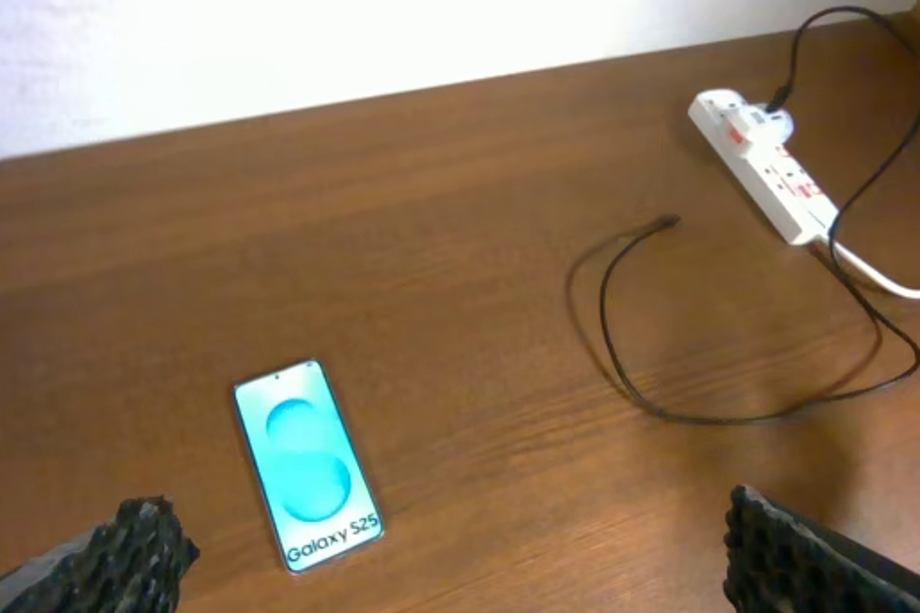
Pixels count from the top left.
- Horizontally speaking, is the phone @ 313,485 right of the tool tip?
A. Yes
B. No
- B
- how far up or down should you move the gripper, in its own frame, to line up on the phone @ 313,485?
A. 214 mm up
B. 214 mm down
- B
